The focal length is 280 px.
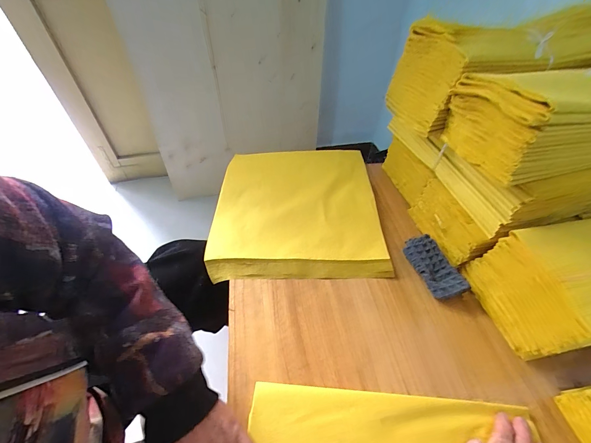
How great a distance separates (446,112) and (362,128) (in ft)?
2.809

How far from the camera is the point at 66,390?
212mm

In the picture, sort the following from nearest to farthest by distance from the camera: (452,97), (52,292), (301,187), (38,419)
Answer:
(38,419) → (52,292) → (452,97) → (301,187)

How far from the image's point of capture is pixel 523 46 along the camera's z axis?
40.2cm

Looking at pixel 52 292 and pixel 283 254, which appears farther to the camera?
pixel 283 254

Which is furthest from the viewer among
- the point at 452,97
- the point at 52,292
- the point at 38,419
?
the point at 452,97

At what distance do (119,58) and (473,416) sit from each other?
1.125m

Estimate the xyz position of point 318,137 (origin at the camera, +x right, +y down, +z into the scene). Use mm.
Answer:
(101, -367, 1225)

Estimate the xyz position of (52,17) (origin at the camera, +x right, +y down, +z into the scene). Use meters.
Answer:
(-0.659, -0.553, 0.763)

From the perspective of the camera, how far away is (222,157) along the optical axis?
107.4 centimetres

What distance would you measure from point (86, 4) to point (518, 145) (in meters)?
0.948

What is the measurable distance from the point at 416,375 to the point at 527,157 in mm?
292

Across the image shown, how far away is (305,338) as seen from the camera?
383 mm

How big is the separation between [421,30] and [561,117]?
0.251 m

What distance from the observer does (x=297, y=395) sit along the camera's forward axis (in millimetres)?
331

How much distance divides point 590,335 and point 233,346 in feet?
1.289

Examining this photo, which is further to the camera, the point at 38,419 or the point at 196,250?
the point at 196,250

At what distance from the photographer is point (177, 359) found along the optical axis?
0.928 feet

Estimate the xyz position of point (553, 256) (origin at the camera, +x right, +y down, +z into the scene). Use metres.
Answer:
(0.298, 0.041, 0.324)

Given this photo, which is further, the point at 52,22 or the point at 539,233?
the point at 52,22

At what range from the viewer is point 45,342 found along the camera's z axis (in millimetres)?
201

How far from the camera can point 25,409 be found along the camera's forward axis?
0.177 m

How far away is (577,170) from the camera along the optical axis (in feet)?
1.109
